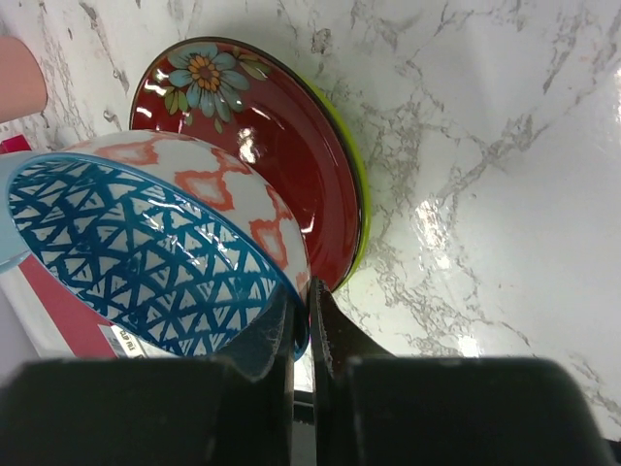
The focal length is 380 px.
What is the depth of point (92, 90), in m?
0.285
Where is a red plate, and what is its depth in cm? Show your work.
Location: (225, 94)
Edge pixels: (157, 57), (359, 219)
Span in pixels = √((359 - 157)² + (219 - 57)²) = 259 px
Physical span ≈ 13.3 cm
Distance = focal length × physical span / span in pixels = 380 × 13.3 / 259 = 19.5 cm
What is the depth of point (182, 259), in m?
0.179
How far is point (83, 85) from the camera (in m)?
0.288
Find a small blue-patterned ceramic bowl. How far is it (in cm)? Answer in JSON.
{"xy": [167, 269], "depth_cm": 17.9}
